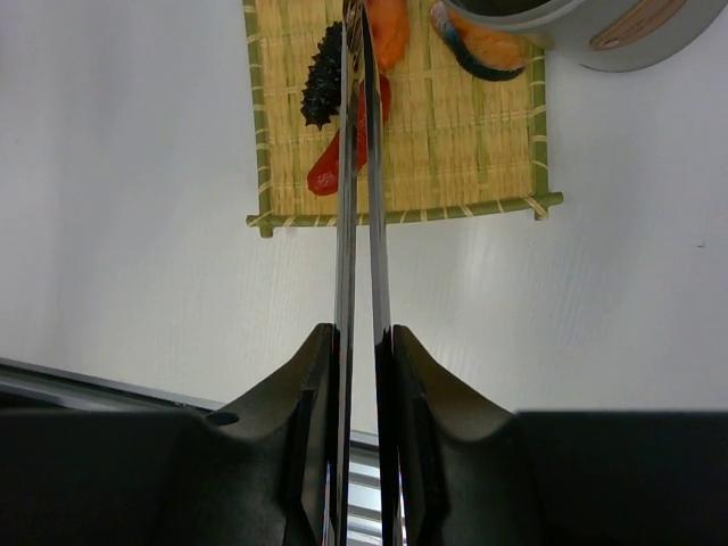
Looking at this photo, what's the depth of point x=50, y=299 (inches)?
It's roughly 15.6in from the lens.
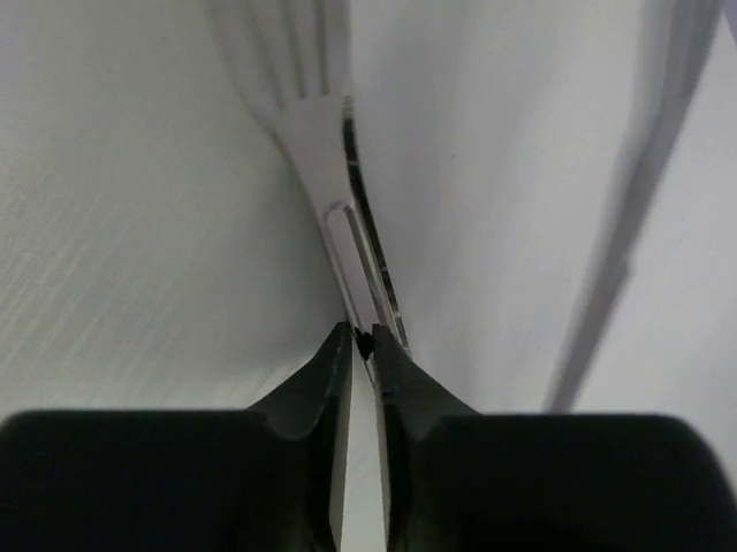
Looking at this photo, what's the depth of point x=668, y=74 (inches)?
It's roughly 7.1in from the lens.
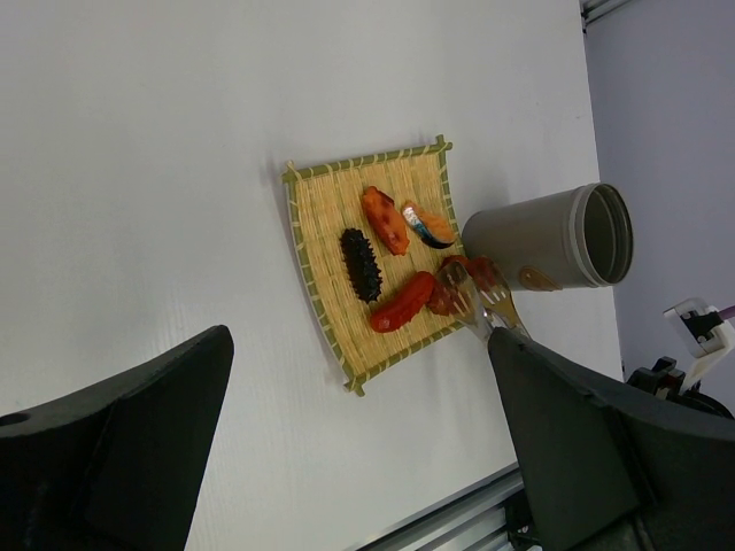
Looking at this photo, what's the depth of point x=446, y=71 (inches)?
It's roughly 21.6in from the lens.
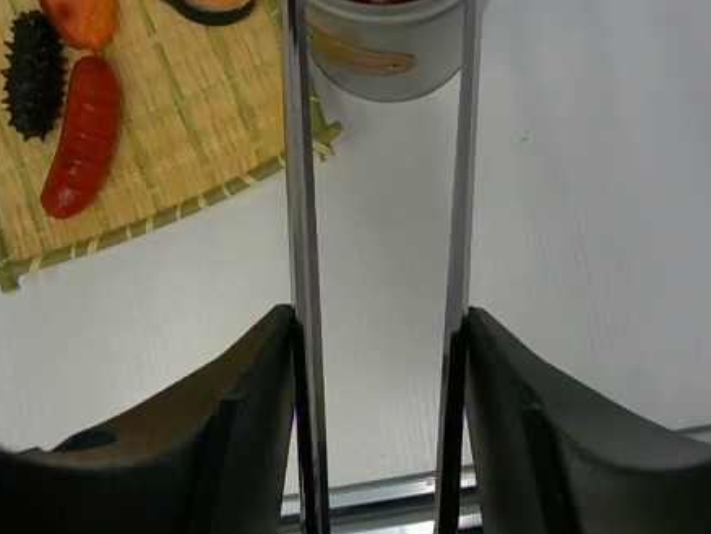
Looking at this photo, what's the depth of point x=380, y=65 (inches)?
It's roughly 11.5in from the lens.
